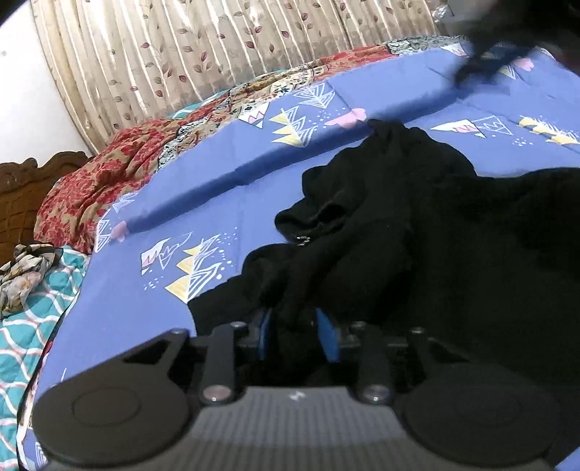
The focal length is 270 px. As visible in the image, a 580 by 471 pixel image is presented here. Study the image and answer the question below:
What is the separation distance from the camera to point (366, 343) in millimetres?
84

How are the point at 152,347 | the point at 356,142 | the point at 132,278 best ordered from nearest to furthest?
1. the point at 152,347
2. the point at 132,278
3. the point at 356,142

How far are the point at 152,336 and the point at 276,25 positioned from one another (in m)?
1.305

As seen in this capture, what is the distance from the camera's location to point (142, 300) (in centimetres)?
33.2

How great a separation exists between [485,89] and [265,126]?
1.722 ft

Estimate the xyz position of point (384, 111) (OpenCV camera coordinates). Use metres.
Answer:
(0.167, -0.262, 0.451)

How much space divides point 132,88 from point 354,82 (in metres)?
1.159

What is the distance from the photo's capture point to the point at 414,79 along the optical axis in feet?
1.524

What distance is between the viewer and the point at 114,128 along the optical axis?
109.3 cm

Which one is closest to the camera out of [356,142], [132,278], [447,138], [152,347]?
[152,347]

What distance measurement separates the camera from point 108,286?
1.387ft

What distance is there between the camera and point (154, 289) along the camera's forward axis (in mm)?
343

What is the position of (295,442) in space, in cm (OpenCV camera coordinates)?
(0.0, 3.9, 4.4)

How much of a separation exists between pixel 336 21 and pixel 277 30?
0.287 m

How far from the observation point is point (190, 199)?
522 mm

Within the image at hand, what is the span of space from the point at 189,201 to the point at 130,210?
0.204m

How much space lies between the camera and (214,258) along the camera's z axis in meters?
0.333

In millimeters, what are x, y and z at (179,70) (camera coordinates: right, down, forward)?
(-549, -837, 980)

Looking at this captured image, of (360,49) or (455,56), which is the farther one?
(360,49)

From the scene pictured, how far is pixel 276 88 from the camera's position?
653 millimetres

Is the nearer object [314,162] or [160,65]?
[314,162]

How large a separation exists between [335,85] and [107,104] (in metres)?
1.246

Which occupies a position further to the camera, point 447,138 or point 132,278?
point 132,278
